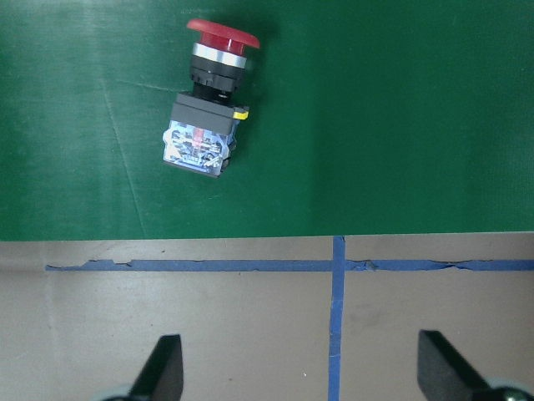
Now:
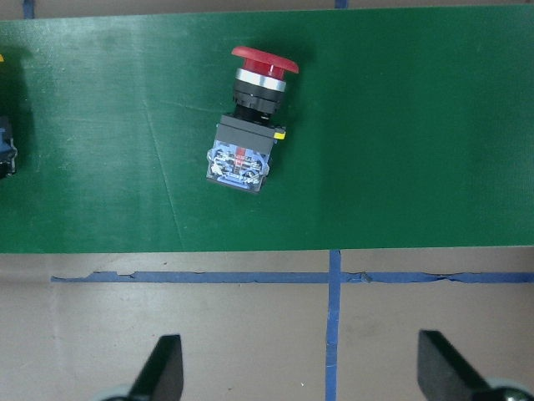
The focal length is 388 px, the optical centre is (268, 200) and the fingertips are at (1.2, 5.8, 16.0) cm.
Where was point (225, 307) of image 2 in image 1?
[225, 296]
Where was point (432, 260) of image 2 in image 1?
[439, 247]
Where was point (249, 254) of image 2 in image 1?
[250, 241]
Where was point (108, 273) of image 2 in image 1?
[105, 261]
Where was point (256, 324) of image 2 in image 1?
[257, 313]
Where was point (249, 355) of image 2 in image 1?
[251, 345]
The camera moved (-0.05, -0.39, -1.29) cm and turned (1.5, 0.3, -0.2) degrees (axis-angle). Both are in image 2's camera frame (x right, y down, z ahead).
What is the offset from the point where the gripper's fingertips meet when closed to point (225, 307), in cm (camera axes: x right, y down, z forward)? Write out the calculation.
Same point in image 1: (225, 296)
Lens distortion: small
Without the rotation = (225, 296) rotated by (-1.5, -0.3, 0.2) degrees = (222, 307)
Disparity in x = 222 - 225 = -3 px, too small to triangulate
Depth ≈ 34.6 cm
Right of the camera = (x - centre x) * depth / focal length = (225 - 268) * 34.6 / 388 = -3.8 cm
Down from the camera = (y - centre y) * depth / focal length = (307 - 200) * 34.6 / 388 = 9.5 cm
From the fingertips = (right, down, depth) - fingertips = (-3.8, 9.5, 34.6) - (1.2, 5.8, 16.0) = (-5.0, 3.7, 18.6) cm
Between the fingers? no
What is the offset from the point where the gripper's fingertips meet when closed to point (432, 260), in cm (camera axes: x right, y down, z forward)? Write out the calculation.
Same point in image 1: (439, 247)
Lens distortion: small
Without the rotation = (439, 247) rotated by (-1.5, -0.3, 0.2) degrees = (437, 258)
Disparity in x = 437 - 432 = 5 px, too small to triangulate
Depth ≈ 33.4 cm
Right of the camera = (x - centre x) * depth / focal length = (432 - 268) * 33.4 / 388 = 14.1 cm
Down from the camera = (y - centre y) * depth / focal length = (260 - 200) * 33.4 / 388 = 5.2 cm
From the fingertips = (right, down, depth) - fingertips = (14.1, 5.2, 33.4) - (1.2, 5.8, 16.0) = (12.9, -0.6, 17.4) cm
Between the fingers? no
